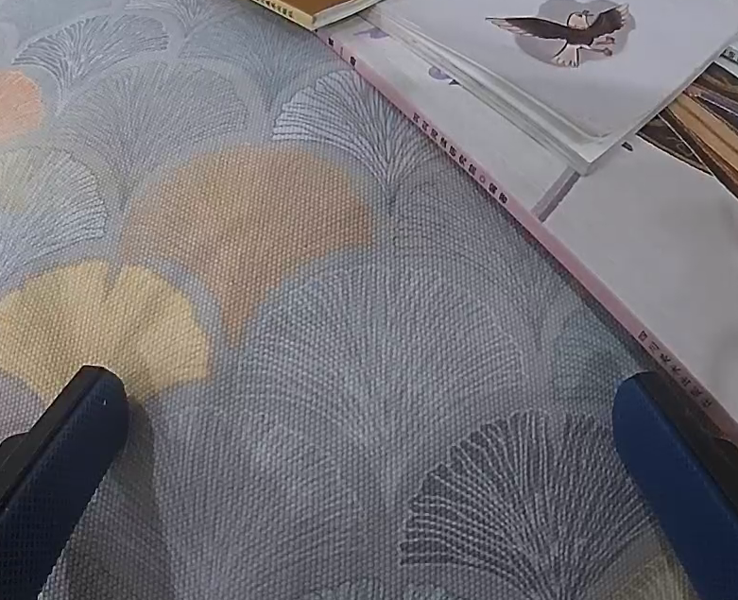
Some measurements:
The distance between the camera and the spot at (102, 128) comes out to 0.144 m.
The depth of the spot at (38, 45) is 0.163 m.
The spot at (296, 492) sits 0.105 m from the camera.
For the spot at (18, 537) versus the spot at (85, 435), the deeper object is the spot at (85, 435).
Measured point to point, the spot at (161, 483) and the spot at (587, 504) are 0.082 m apart.
